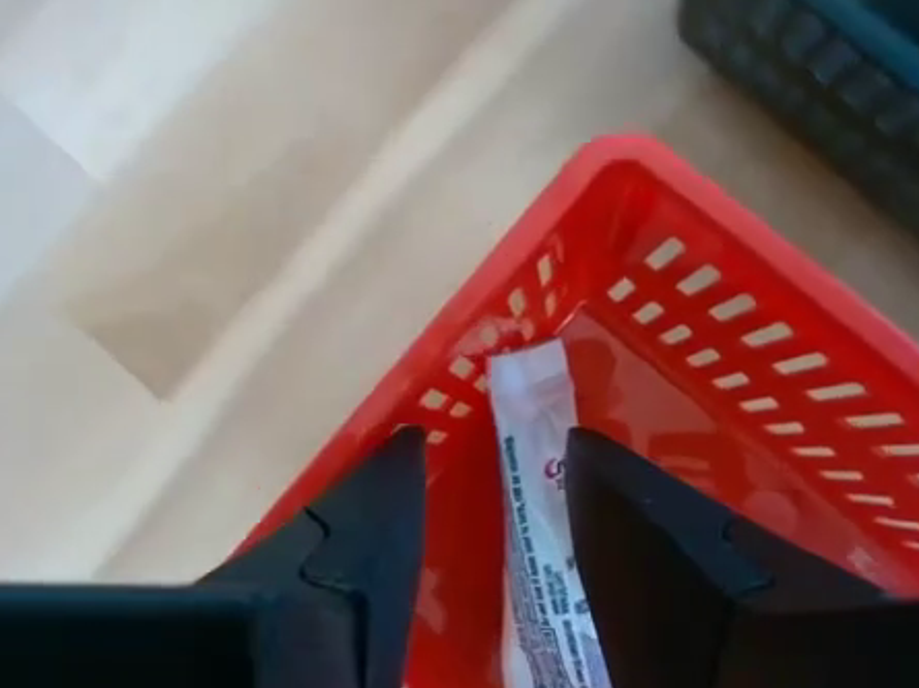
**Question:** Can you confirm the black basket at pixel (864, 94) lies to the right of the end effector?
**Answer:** Yes.

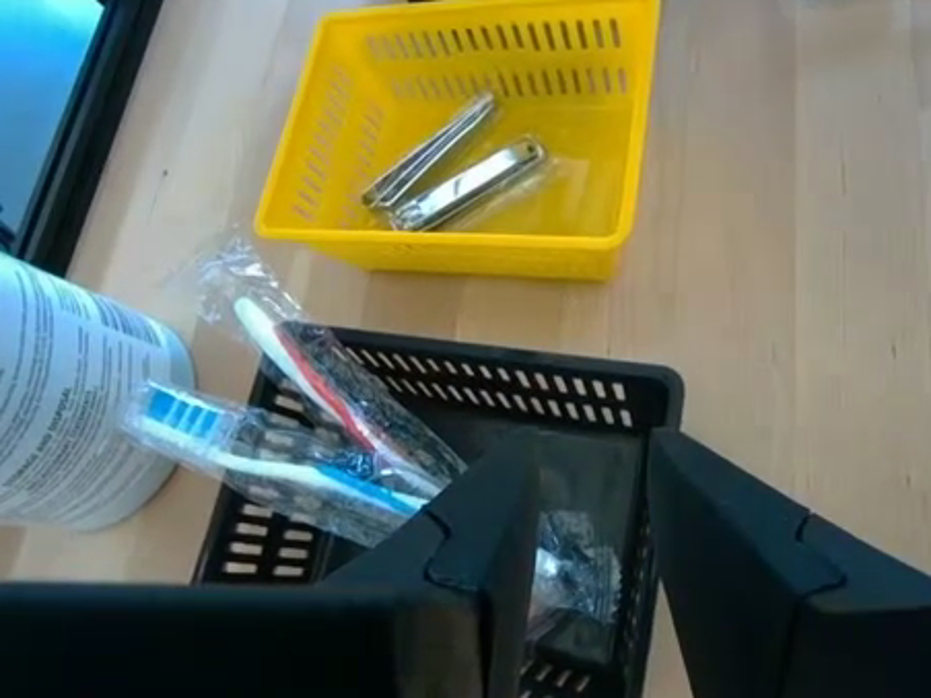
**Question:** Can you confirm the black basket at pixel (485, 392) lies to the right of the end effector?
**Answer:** No.

